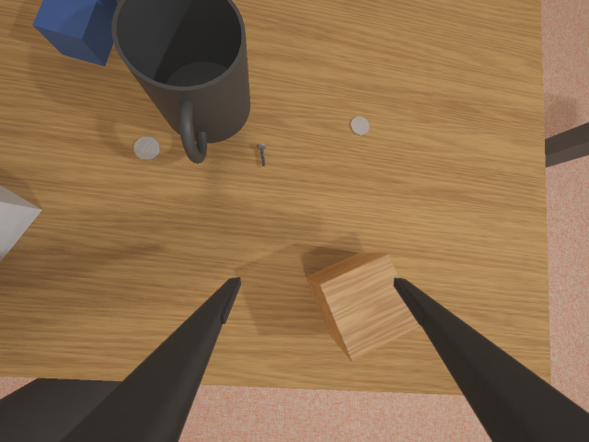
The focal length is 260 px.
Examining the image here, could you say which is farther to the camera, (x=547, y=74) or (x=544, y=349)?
(x=547, y=74)

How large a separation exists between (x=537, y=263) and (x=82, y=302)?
48.6 centimetres

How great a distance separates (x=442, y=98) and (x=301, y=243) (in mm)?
246

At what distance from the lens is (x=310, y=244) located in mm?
268

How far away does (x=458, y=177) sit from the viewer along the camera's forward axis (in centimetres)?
30.0

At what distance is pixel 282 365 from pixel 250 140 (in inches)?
9.10

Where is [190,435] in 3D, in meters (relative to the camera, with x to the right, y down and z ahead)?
(-0.377, 0.772, 0.921)

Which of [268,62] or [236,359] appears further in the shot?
[268,62]

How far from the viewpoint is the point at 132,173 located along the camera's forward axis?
0.253 m

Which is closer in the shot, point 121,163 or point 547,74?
point 121,163

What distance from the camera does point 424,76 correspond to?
0.310 m

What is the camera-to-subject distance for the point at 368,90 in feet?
0.977

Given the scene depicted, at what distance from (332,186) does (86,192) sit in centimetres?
24.4

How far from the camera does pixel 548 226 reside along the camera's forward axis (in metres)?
1.216

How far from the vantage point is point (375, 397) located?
102.0 cm

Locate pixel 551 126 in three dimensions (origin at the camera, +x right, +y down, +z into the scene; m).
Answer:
(1.294, -0.475, 1.285)

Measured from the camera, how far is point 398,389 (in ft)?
0.862
